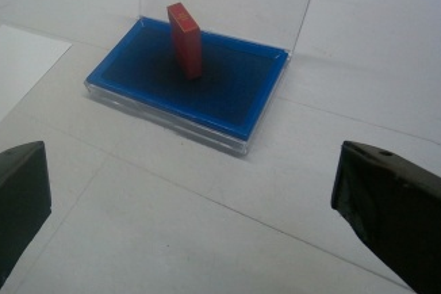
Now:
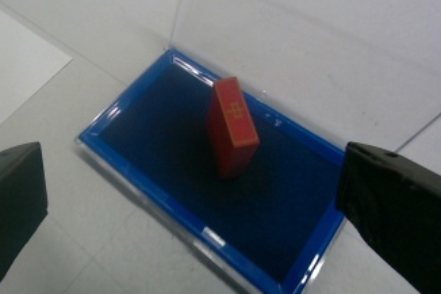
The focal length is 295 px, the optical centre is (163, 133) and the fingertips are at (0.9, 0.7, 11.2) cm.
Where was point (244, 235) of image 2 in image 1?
[210, 106]
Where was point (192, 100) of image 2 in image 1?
[162, 43]
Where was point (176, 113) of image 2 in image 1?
[152, 52]
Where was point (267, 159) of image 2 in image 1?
[218, 63]
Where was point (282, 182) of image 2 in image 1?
[231, 73]
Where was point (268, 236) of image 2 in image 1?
[227, 102]
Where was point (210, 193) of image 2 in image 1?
[183, 89]
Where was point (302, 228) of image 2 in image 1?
[249, 92]
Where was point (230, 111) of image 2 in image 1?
[179, 18]
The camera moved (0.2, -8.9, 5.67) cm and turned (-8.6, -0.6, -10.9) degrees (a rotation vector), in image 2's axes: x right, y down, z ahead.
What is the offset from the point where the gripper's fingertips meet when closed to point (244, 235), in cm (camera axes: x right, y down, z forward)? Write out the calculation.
In image 1: (210, 106)
Lens distortion: small
Corrected for the turn = (210, 106) rotated by (8.6, 0.6, 10.9) degrees = (223, 71)
Parallax in y = 71 - 235 = -164 px
Pixels from centre = 71 - 133 = -62 px
Depth = (focal length · move down - pixels from centre · move ahead) / parallax = (295 · (-8.9) - (-62) · 5.67) / (-164) = (-2625.5 - (-351.54)) / (-164) = -2273.96 / (-164) = 13.9 cm
Right of the camera = (x - centre x) · depth / focal length = (244 - 163) · 13.9 / 295 = 3.8 cm
Down from the camera = (y - centre y) · depth / focal length = (235 - 133) · 13.9 / 295 = 4.8 cm
From the fingertips = (right, down, depth) - fingertips = (3.8, 4.8, 13.9) - (0.9, 0.7, 11.2) = (2.9, 4.1, 2.7) cm
Would the fingertips close on that exact spot? no
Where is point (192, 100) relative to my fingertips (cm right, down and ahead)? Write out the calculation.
In image 1: (162, 43)
Lens distortion: small
Corrected for the turn = (162, 43) rotated by (8.6, 0.6, 10.9) degrees = (188, -6)
Parallax in y = -6 - 100 = -106 px
Pixels from centre = -6 - 133 = -139 px
Depth = (focal length · move down - pixels from centre · move ahead) / parallax = (295 · (-8.9) - (-139) · 5.67) / (-106) = (-2625.5 - (-788.13)) / (-106) = -1837.37 / (-106) = 17.3 cm
Right of the camera = (x - centre x) · depth / focal length = (192 - 163) · 17.3 / 295 = 1.7 cm
Down from the camera = (y - centre y) · depth / focal length = (100 - 133) · 17.3 / 295 = -1.9 cm
From the fingertips = (right, down, depth) - fingertips = (1.7, -1.9, 17.3) - (0.9, 0.7, 11.2) = (0.8, -2.6, 6.1) cm
Would the fingertips close on that exact spot? no
